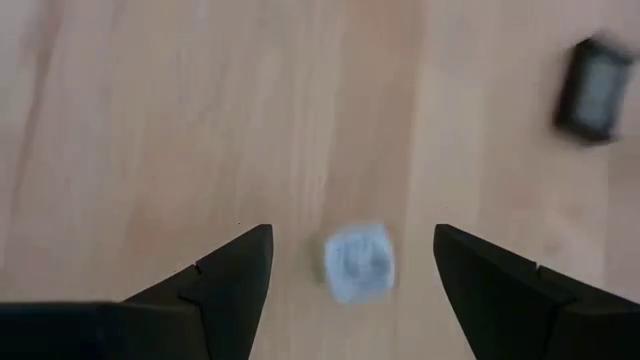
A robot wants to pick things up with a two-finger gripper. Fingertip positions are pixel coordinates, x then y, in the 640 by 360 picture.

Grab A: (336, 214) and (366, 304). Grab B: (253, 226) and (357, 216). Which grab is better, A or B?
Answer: A

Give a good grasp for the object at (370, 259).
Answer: [[298, 272], [396, 248]]

